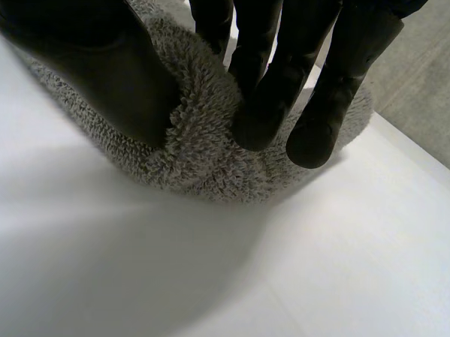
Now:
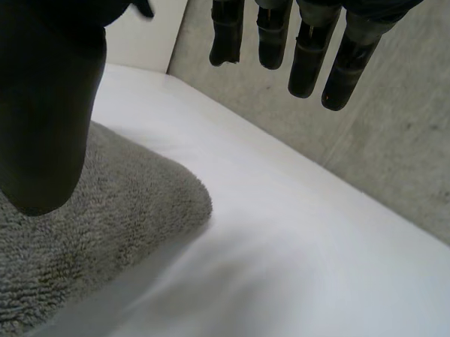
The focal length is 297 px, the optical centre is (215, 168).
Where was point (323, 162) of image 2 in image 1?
[380, 107]
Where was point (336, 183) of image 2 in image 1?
[393, 130]
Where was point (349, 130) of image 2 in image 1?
[422, 72]
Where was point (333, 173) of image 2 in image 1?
[388, 121]
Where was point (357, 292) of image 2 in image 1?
[429, 229]
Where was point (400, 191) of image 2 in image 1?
out of view
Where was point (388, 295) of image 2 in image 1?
out of view
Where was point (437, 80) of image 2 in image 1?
out of view
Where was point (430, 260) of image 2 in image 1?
out of view
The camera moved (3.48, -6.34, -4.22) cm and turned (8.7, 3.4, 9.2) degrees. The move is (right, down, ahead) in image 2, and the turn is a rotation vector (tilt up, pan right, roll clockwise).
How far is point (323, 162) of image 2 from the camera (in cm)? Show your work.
Match in image 1: (380, 107)
Lens distortion: small
Without the rotation = (380, 107) rotated by (-8.7, -3.4, -9.2) degrees = (346, 131)
Disparity in y = 131 − 162 = -31 px
Pixels from centre = 131 − 168 = -37 px
Depth = (focal length × move down − pixels from centre × move ahead) ÷ disparity = (297 × (-6.34) − (-37) × (-4.22)) ÷ (-31) = (-1882.98 − 156.14) ÷ (-31) = -2039.12 ÷ (-31) = 65.8 cm
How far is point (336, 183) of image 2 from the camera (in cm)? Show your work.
Match in image 1: (393, 130)
Lens distortion: small
Without the rotation = (393, 130) rotated by (-8.7, -3.4, -9.2) degrees = (363, 150)
Disparity in y = 150 − 183 = -33 px
Pixels from centre = 150 − 168 = -18 px
Depth = (focal length × move down − pixels from centre × move ahead) ÷ disparity = (297 × (-6.34) − (-18) × (-4.22)) ÷ (-33) = (-1882.98 − 75.96) ÷ (-33) = -1958.94 ÷ (-33) = 59.4 cm
